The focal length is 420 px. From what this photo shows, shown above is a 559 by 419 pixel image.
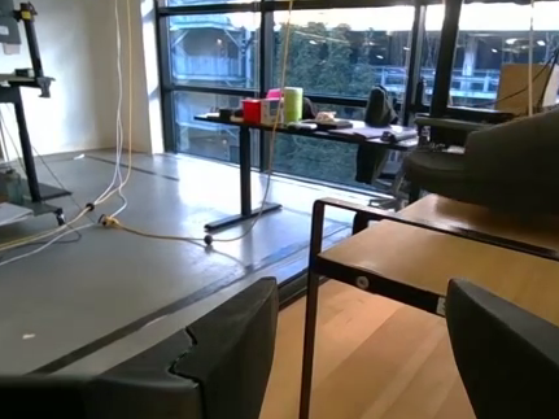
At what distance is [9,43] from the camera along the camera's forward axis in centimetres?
281.3

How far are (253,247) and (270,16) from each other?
7.864ft

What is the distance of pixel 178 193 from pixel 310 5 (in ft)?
6.59

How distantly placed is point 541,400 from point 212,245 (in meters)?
2.76

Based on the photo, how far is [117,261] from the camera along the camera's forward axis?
8.412 ft

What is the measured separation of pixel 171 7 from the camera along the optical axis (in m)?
4.80

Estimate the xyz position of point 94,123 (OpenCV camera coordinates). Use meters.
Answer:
(-2.084, -0.967, 5.049)

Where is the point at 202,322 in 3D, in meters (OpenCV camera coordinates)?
(-0.014, 0.021, 0.078)

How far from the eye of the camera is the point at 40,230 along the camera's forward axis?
2.92 m

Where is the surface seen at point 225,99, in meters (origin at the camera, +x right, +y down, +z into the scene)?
(-0.570, -1.183, 4.655)

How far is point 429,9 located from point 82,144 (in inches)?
152.93

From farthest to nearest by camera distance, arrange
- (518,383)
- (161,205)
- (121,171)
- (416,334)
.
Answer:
(121,171), (161,205), (416,334), (518,383)

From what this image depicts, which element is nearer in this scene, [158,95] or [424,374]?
[424,374]

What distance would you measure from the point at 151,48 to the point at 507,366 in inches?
213.81

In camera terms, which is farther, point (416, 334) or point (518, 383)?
point (416, 334)

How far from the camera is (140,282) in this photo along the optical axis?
2318 mm

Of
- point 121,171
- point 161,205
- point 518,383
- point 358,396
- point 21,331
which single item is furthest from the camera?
point 121,171

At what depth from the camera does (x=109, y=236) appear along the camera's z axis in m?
2.91

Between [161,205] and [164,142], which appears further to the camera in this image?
[164,142]

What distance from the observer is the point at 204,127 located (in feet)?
16.06

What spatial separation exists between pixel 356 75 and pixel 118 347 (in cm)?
280.6

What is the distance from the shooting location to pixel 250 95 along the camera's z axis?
4.46 metres

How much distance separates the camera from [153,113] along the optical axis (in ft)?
16.74
